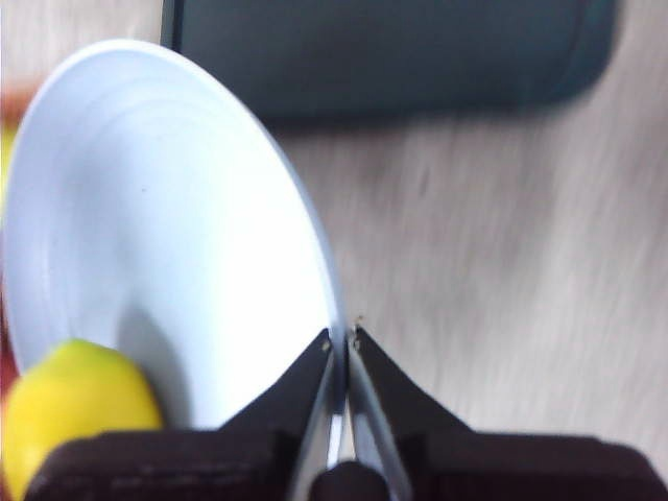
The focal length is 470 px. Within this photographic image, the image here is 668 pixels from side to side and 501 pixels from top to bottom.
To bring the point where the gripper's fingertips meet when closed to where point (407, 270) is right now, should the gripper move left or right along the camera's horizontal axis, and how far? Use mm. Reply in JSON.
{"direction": "right", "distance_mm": 34}

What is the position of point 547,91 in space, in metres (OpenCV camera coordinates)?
(0.086, -0.066, 0.199)

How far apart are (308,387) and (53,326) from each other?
17.7 cm

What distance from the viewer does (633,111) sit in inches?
7.47

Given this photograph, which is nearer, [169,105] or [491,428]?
[169,105]

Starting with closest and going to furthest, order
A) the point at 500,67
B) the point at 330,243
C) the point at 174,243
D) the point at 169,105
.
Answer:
1. the point at 169,105
2. the point at 174,243
3. the point at 500,67
4. the point at 330,243

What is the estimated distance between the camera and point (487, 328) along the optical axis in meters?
0.22

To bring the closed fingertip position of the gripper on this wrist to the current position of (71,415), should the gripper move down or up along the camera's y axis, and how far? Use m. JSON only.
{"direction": "down", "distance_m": 0.038}

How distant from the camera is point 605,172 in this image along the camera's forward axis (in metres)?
0.20

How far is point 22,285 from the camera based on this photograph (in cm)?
21.2

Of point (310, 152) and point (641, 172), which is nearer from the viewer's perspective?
point (641, 172)

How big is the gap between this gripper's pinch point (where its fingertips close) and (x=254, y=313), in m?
0.04

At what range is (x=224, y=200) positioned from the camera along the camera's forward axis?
0.17m

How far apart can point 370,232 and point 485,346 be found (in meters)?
0.08

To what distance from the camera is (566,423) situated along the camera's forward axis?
0.20 metres

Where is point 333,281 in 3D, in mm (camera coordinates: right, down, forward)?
(-2, 8, 121)

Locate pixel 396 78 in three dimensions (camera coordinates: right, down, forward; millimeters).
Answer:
(27, -85, 235)

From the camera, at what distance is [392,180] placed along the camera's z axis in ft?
0.80

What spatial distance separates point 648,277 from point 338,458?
5.69 inches

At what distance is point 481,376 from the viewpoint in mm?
221

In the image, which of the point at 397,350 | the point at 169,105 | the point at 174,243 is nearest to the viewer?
the point at 169,105

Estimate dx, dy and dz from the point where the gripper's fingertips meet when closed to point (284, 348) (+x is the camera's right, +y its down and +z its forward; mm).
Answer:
(-19, 7, 24)

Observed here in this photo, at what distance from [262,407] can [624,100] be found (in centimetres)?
18.8

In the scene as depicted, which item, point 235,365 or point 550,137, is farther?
point 550,137

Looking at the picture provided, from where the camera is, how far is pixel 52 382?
0.608ft

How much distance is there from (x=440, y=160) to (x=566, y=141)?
55 mm

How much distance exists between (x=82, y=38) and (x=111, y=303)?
0.945 ft
